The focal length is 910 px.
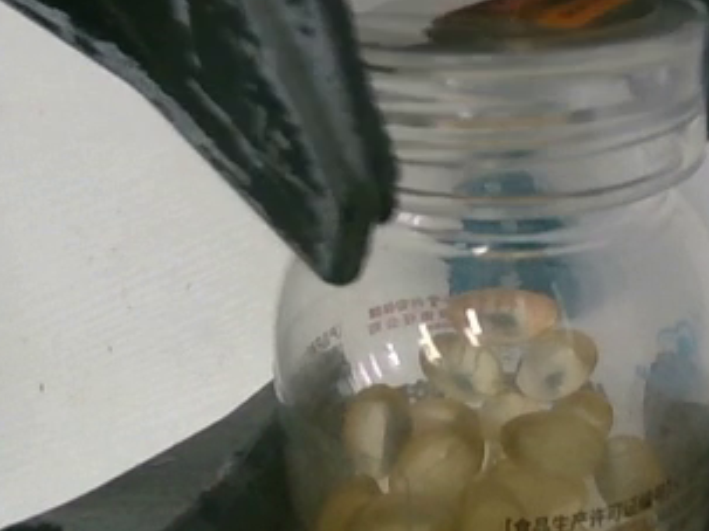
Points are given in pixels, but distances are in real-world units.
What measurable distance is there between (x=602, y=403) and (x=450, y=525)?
1.9 cm

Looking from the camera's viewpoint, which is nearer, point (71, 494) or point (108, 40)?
point (108, 40)

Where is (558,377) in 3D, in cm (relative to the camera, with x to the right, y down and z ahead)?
(1.8, 1.0, 8.0)

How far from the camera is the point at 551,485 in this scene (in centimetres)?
8.2

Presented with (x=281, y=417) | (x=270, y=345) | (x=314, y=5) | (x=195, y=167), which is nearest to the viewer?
(x=314, y=5)

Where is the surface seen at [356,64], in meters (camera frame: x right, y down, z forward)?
(0.000, -0.015, 0.068)

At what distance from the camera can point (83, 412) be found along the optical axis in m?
0.350

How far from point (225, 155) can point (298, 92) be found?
1.5cm

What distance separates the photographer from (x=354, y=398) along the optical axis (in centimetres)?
8.6

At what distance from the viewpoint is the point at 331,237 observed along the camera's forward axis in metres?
0.072

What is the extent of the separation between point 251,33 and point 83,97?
1.104ft

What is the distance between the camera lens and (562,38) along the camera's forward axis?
75 mm

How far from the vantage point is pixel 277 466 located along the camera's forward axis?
0.106 metres

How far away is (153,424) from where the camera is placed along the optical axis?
1.117ft

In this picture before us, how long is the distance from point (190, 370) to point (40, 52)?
15.1 centimetres

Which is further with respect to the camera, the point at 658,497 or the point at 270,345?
the point at 270,345

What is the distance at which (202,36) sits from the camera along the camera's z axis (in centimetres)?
7.3

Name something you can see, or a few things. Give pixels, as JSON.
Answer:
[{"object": "clear vial", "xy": [506, 487]}]
